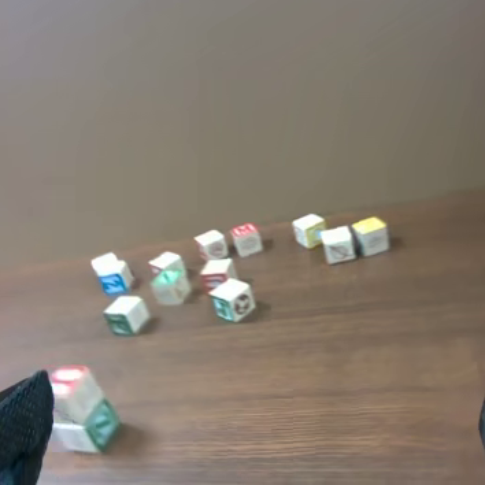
What's the yellow-faced cube's width? No need to be exact.
4 centimetres
Using depth, how far is the tower seen at x=77, y=406 from the yellow-faced cube seen at x=370, y=234? No need to be exact.
33 centimetres
In terms of distance to the camera, which is greater: the tower or the yellow-faced cube?
the yellow-faced cube
